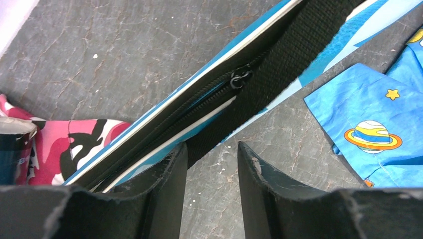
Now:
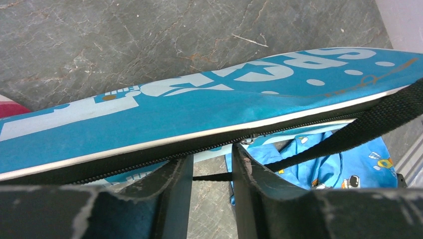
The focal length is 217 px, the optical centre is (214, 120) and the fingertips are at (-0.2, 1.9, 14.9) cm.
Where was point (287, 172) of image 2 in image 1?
[406, 92]
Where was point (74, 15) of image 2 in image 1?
[134, 45]
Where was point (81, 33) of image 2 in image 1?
[142, 55]
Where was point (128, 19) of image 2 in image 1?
[167, 25]
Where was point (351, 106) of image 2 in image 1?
out of view
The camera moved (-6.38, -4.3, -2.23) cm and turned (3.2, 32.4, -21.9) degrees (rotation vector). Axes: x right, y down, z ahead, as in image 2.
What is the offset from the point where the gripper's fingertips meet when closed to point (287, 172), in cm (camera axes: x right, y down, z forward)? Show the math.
In image 1: (406, 92)
Lens distortion: small
Corrected for the turn = (406, 92) rotated by (-3.2, -32.4, 21.9) degrees = (247, 145)
Shift in x = 247 - 287 = -40 px
Pixels from centre = 247 - 214 = 33 px
Depth = (focal length × move right - pixels from centre × move ahead) / shift = (217 × (-6.38) - 33 × (-2.23)) / (-40) = (-1384.46 - (-73.59)) / (-40) = -1310.87 / (-40) = 32.8 cm
Right of the camera = (x - centre x) × depth / focal length = (287 - 214) × 32.8 / 217 = 11.0 cm
Down from the camera = (y - centre y) × depth / focal length = (172 - 120) × 32.8 / 217 = 7.9 cm
Offset = (right, down, depth) - fingertips = (11.0, 7.9, 32.8) - (-0.2, 1.9, 14.9) = (11.2, 6.0, 17.9) cm
Between the fingers? no
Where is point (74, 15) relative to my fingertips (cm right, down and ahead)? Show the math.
In image 1: (134, 45)
Lens distortion: small
Corrected for the turn = (134, 45) rotated by (-3.2, -32.4, 21.9) degrees = (-1, -36)
Shift in x = -1 - 74 = -75 px
Pixels from centre = -1 - 214 = -215 px
Depth = (focal length × move right - pixels from centre × move ahead) / shift = (217 × (-6.38) - (-215) × (-2.23)) / (-75) = (-1384.46 - 479.45) / (-75) = -1863.91 / (-75) = 24.9 cm
Right of the camera ≈ -16.4 cm
Down from the camera ≈ -12.2 cm
Offset = (right, down, depth) - fingertips = (-16.4, -12.2, 24.9) - (-0.2, 1.9, 14.9) = (-16.2, -14.1, 10.0) cm
Between the fingers? no
